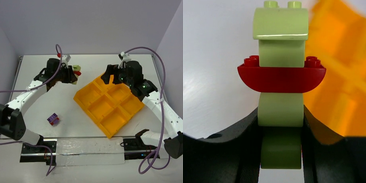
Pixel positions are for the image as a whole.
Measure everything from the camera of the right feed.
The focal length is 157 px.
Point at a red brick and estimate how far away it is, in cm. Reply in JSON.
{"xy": [281, 74], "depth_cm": 10.7}
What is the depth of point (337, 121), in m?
0.30
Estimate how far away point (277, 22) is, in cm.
9.3
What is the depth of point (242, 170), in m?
0.08
